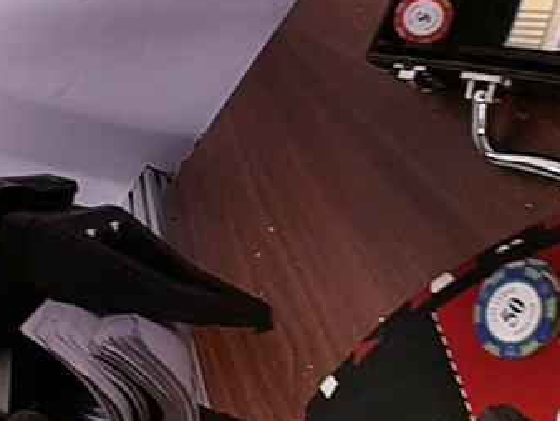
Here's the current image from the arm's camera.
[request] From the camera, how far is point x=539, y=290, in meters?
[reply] Estimated at 0.217 m.
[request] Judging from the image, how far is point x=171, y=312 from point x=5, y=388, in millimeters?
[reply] Estimated: 60 mm.
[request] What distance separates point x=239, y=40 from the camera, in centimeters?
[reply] It's 61.2 cm away.
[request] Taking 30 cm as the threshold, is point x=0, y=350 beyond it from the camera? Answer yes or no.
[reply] No
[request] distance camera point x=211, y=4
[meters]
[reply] Depth: 0.577 m.
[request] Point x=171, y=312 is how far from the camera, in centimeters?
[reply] Around 16.9 cm.
